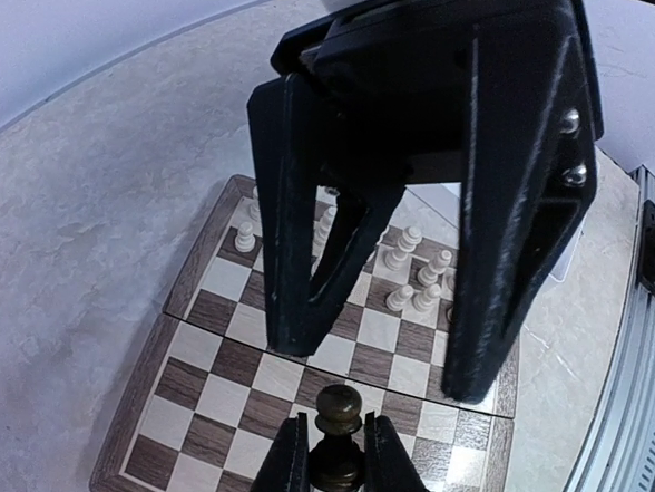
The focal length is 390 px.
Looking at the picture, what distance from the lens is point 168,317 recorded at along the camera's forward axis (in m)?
0.265

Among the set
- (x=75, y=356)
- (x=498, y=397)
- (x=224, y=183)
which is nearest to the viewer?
(x=75, y=356)

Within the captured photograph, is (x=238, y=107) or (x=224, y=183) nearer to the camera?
(x=224, y=183)

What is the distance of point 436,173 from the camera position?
0.135 meters

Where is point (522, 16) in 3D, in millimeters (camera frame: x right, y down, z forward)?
(39, -45, 62)

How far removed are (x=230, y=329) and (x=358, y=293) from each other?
10.1 cm

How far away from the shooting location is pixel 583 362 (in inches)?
13.38

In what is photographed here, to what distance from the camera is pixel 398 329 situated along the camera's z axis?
0.969ft

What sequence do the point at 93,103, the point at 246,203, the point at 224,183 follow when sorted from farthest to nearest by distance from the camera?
the point at 93,103 → the point at 224,183 → the point at 246,203

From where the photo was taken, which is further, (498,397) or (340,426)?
(498,397)

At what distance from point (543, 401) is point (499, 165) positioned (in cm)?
34.1

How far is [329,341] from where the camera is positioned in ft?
0.918

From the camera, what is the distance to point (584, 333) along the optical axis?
359 millimetres

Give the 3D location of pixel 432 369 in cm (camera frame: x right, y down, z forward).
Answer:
(8.0, 9.4, 28.3)

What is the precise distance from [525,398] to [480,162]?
32.6 cm

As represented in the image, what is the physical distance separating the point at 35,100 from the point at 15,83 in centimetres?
4.4

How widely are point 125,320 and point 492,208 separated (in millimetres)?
296

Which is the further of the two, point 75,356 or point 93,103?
point 93,103

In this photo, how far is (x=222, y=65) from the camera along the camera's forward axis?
0.465 meters

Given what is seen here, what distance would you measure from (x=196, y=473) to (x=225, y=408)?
0.049 m

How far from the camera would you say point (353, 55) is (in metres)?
0.091

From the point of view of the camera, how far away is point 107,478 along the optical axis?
0.198 m

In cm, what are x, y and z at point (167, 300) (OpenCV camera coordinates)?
(-11.7, 4.0, 27.2)
